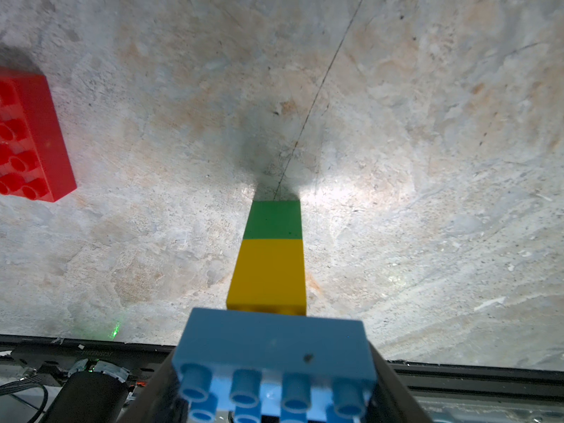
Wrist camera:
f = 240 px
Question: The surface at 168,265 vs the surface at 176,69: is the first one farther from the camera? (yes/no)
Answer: yes

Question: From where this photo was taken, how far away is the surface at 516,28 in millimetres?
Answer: roughly 110 mm

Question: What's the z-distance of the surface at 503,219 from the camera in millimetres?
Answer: roughly 156 mm

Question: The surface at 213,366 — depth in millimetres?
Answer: roughly 71 mm

